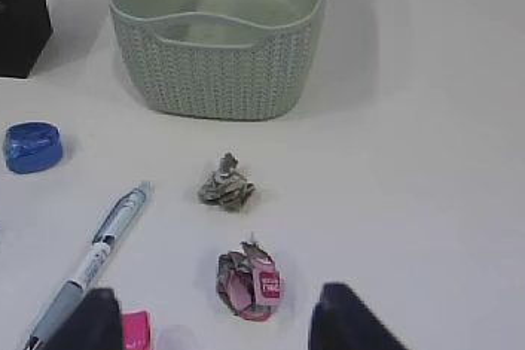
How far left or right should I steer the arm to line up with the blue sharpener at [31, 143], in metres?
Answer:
Left: 0.118 m.
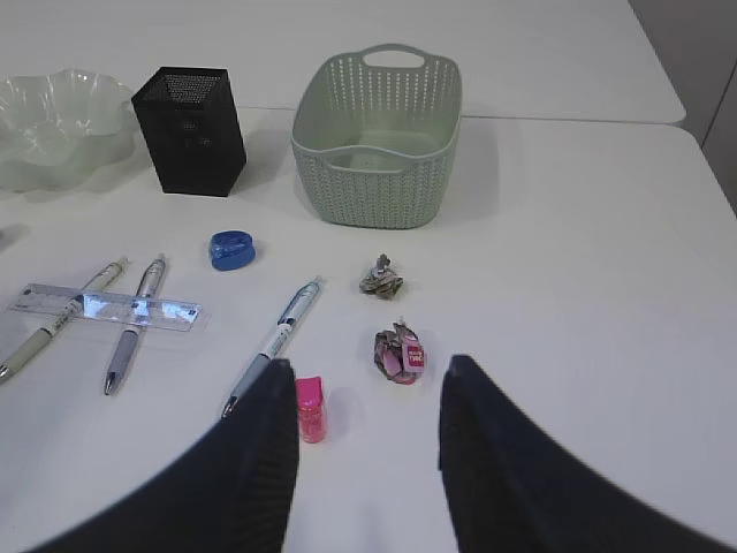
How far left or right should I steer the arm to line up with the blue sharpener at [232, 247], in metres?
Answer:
Left: 0.113 m.
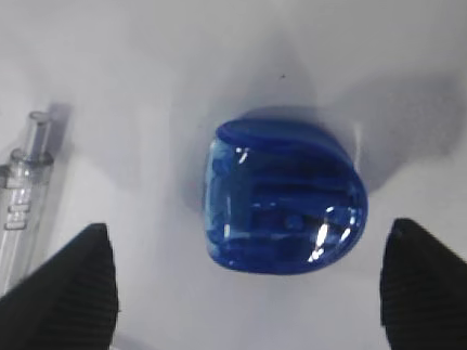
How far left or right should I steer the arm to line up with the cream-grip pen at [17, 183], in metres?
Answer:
Left: 0.058 m.
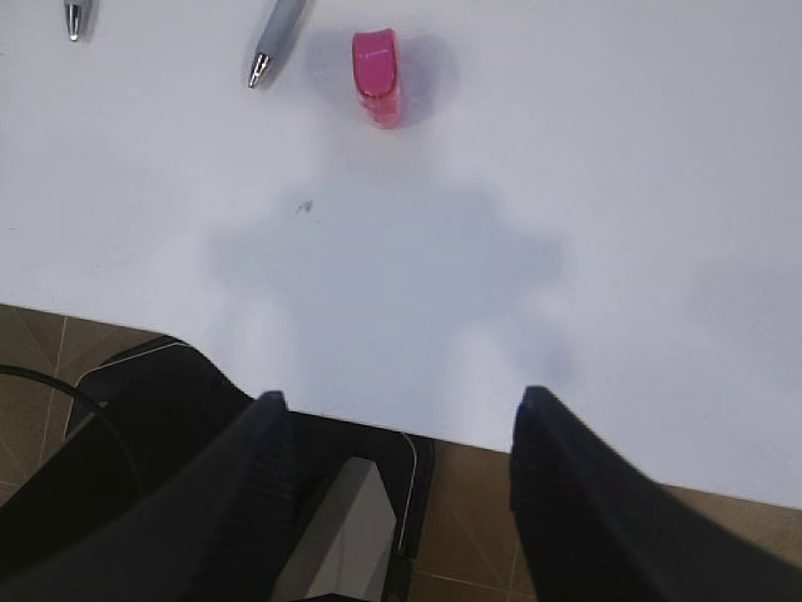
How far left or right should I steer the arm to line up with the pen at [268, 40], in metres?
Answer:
Left: 0.056 m.
